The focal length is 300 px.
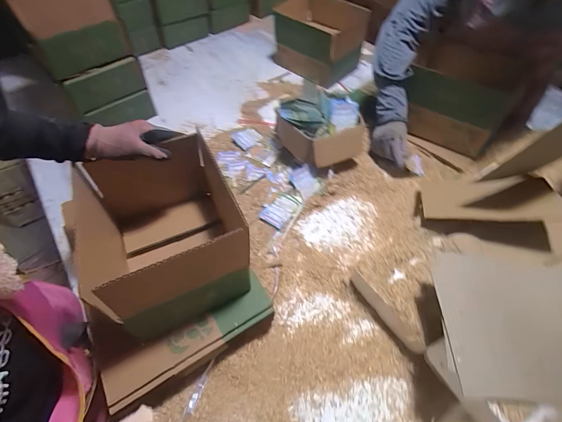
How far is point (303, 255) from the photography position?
664 millimetres

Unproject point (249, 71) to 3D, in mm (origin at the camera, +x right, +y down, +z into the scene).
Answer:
(-119, -525, 1124)

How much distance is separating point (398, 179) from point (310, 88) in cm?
32.7

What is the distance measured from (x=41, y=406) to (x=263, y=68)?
1118mm

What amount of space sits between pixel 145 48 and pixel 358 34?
0.785 m

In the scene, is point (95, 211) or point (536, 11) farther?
point (536, 11)

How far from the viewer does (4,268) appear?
219mm

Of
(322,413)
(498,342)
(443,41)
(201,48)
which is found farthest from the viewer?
(201,48)

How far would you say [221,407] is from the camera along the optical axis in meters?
0.500

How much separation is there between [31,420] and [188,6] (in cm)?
126.3

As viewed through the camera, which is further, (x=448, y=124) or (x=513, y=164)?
(x=448, y=124)

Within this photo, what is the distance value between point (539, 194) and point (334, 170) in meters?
0.422

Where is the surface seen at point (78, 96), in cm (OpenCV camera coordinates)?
(-60.4, -33.9, 89.1)

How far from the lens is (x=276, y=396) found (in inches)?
20.02

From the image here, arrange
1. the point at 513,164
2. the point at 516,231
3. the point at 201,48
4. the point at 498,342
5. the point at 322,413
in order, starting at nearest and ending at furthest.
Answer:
1. the point at 498,342
2. the point at 322,413
3. the point at 513,164
4. the point at 516,231
5. the point at 201,48

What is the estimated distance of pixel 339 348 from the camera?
54.9 centimetres

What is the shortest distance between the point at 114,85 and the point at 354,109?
0.683 m

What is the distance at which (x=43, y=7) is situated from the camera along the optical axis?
2.213ft

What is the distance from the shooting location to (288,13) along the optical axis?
1.019 meters

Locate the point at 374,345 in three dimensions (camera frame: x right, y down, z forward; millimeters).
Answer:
(174, 249, 556)

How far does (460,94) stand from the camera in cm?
76.3

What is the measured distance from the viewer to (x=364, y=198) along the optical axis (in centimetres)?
76.0
